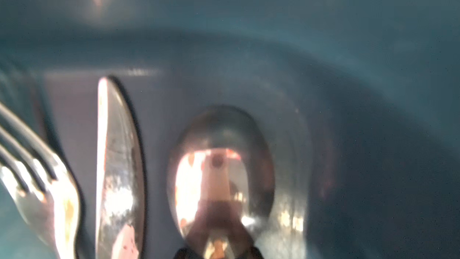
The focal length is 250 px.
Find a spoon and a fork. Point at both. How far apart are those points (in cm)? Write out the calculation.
Spoon: pixel (220, 170), depth ≈ 8.4 cm
Fork: pixel (42, 187), depth ≈ 8.3 cm
Offset in the image plane ≈ 6.1 cm
Depth offset = 8.4 − 8.3 = 0.1 cm
Straight-line distance = √(offset in the image plane² + depth offset²) = √(6.1² + 0.1²) = 6.1 cm
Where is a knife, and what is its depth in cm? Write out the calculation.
Location: (120, 167)
Edge pixels: (96, 198), (144, 199)
Span in pixels = √((144 − 96)² + (199 − 198)²) = 48 px
Actual span ≈ 1.6 cm
Distance = focal length × actual span / span in pixels = 250 × 1.6 / 48 = 8.3 cm
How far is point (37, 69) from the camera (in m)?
0.079
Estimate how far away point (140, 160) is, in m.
0.083
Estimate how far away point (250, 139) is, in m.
0.084
